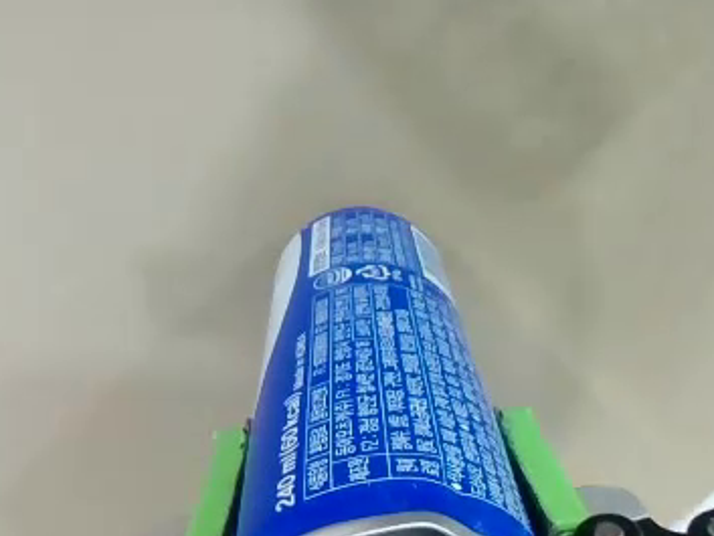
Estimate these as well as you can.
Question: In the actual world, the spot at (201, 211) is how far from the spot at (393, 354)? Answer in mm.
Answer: Somewhere around 116 mm.

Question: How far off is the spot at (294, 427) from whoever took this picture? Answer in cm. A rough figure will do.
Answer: The camera is 12 cm from the spot at (294, 427).

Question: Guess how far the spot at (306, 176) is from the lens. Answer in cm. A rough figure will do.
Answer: Approximately 23 cm.

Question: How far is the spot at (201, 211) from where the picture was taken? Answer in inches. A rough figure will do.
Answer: Close to 9 in.

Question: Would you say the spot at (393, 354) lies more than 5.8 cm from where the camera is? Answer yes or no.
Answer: yes

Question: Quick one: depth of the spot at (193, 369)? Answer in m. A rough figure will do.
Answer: 0.25 m, roughly.

